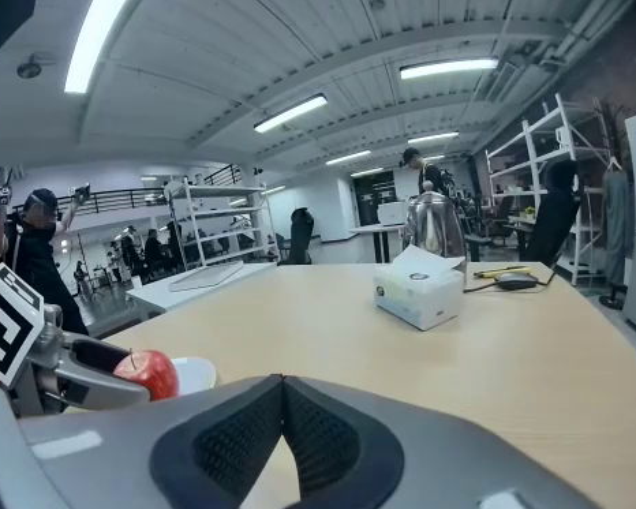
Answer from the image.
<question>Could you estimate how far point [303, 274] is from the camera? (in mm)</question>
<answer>approx. 733 millimetres</answer>
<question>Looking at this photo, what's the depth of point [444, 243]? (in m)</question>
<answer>approx. 0.427 metres</answer>
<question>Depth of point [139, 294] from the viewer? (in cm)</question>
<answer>approx. 81.6 centimetres</answer>
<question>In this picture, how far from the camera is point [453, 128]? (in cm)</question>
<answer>approx. 429.9 centimetres</answer>
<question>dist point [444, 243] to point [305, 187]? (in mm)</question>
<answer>approx. 4739 millimetres</answer>
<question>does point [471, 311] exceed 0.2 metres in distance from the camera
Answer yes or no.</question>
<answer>yes</answer>
